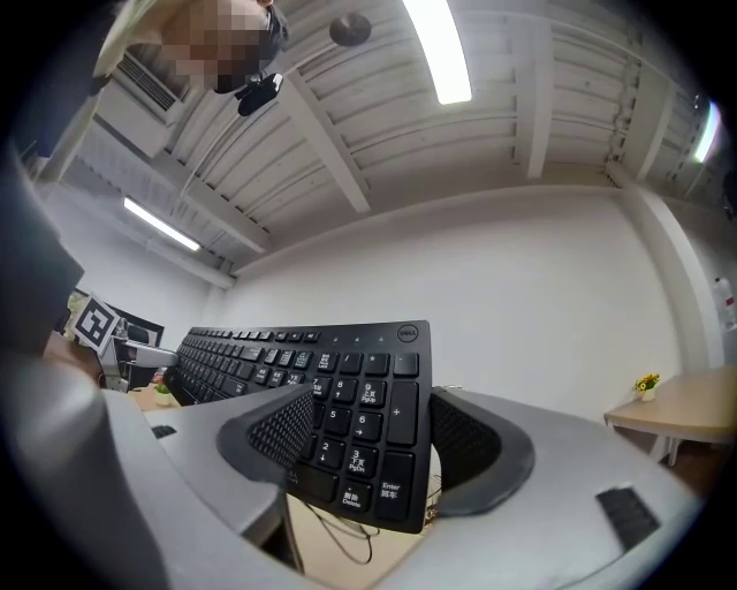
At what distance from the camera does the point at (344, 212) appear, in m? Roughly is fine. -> About 1.90 m from the camera.
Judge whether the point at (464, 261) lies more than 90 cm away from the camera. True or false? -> True.
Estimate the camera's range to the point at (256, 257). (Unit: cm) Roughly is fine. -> 249 cm.
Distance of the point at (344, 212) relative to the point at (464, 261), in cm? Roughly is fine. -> It's about 142 cm.
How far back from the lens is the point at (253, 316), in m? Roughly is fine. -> The camera is 2.04 m from the point at (253, 316).
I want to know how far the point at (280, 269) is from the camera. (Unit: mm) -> Maybe 2175 mm.
